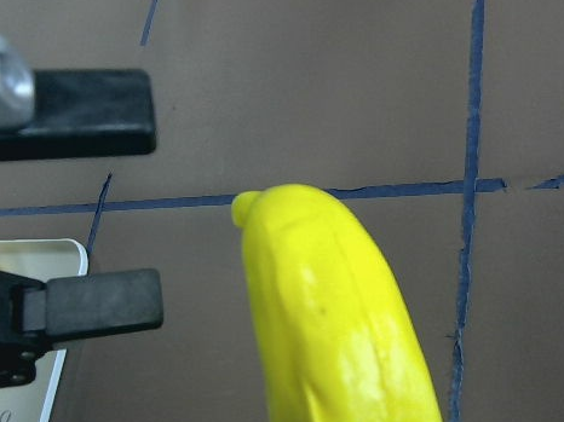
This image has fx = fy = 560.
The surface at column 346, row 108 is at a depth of 19.3 in.
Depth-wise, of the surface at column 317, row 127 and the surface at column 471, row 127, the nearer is the surface at column 471, row 127.
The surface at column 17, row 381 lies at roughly 8.3 in from the camera.
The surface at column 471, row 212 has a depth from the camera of 15.7 in.
